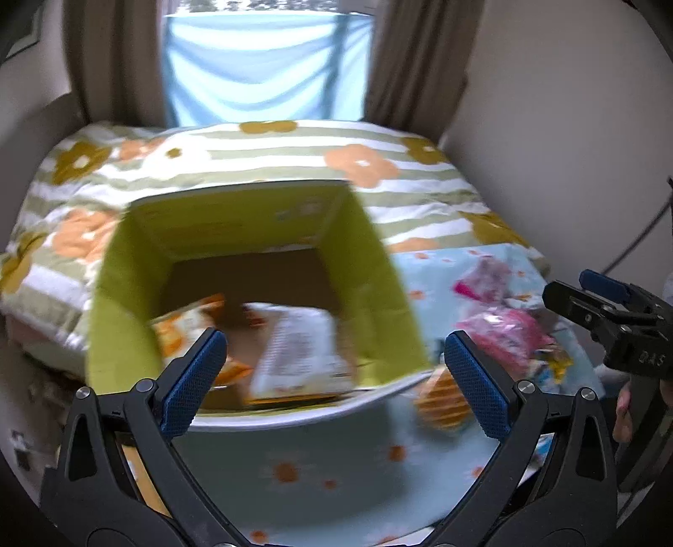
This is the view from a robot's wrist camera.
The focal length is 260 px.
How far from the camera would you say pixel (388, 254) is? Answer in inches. about 10.6 inches
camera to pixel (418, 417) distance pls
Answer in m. about 0.280 meters
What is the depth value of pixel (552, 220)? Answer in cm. about 75.4 centimeters
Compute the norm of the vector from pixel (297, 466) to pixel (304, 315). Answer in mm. about 186 millimeters
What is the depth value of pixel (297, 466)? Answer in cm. about 22.5 centimeters
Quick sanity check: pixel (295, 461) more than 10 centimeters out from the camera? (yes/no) yes
